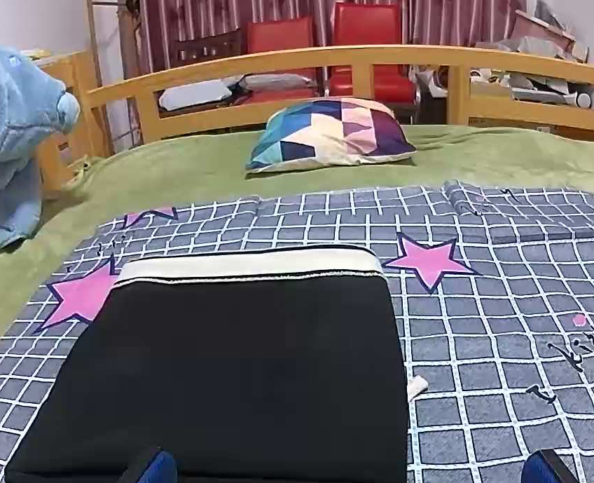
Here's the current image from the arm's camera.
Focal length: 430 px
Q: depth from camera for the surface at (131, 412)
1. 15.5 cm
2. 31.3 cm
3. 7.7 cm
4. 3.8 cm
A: 2.
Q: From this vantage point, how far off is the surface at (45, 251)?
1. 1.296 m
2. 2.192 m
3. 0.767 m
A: 3.
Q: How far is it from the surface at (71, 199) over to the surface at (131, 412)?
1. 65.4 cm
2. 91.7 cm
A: 2.
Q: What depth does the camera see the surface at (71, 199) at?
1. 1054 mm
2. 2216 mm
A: 1.
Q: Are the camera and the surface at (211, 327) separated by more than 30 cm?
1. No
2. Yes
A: 2.
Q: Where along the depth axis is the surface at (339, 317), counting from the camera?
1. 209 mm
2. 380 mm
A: 2.
